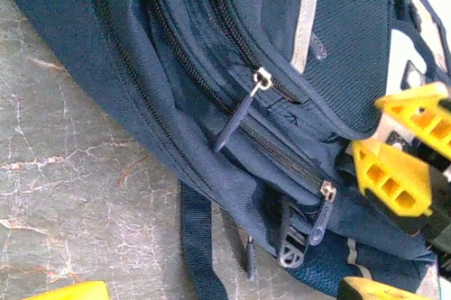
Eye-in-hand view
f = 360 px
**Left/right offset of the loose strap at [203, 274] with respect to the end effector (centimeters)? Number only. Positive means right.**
-1.1

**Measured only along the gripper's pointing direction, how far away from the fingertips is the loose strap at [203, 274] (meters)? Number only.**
0.097

